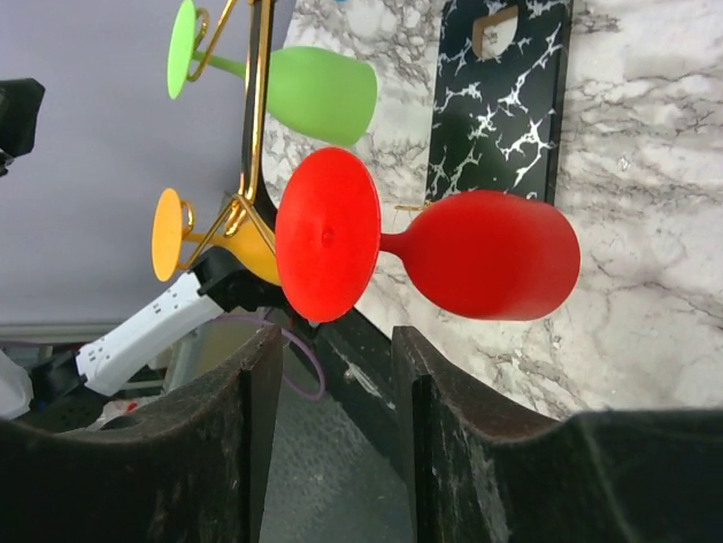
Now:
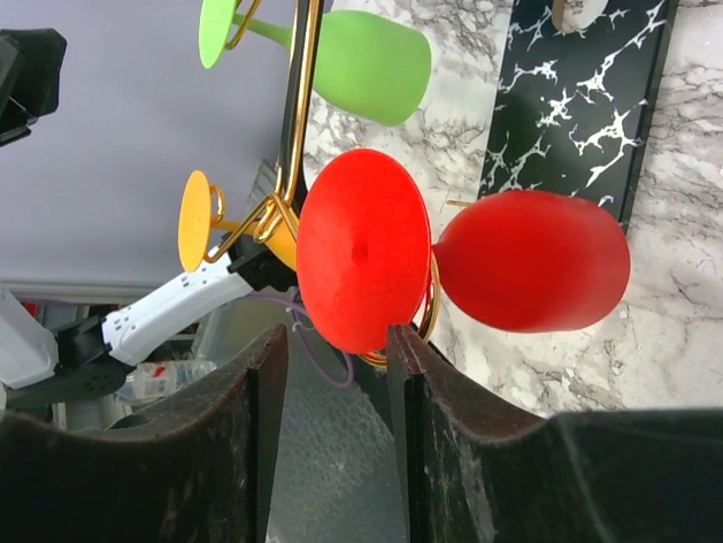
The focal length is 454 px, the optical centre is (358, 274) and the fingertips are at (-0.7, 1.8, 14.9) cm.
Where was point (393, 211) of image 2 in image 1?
[355, 200]
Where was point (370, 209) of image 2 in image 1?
[335, 199]
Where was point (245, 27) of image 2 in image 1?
[205, 61]
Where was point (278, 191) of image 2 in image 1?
[242, 193]
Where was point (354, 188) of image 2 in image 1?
[320, 181]
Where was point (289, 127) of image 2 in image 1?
[247, 141]
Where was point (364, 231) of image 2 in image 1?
[331, 219]
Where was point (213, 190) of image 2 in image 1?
[183, 204]
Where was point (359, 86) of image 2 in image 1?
[312, 112]
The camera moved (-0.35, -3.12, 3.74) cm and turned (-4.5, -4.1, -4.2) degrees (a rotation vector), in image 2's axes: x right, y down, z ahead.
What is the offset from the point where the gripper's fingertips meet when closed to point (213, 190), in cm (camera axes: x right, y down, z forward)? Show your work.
Match in image 1: (183, 204)
Lens distortion: small
With the camera's turn undone = (183, 204) rotated by (4.5, 4.1, 4.2) degrees = (224, 158)
Shift in y = 158 - 190 = -32 px
Pixels from centre = 158 - 274 = -116 px
Depth = (focal length · move down - pixels from centre · move ahead) / shift = (454 · (-3.12) - (-116) · 3.74) / (-32) = (-1416.48 - (-433.84)) / (-32) = -982.64 / (-32) = 30.7 cm
Right of the camera = (x - centre x) · depth / focal length = (213 - 358) · 30.7 / 454 = -9.8 cm
Down from the camera = (y - centre y) · depth / focal length = (190 - 274) · 30.7 / 454 = -5.7 cm
Offset = (right, down, depth) - fingertips = (-9.8, -5.7, 30.7) - (-0.7, 1.8, 14.9) = (-9.1, -7.5, 15.8) cm
Would closing now pinch that exact spot? no
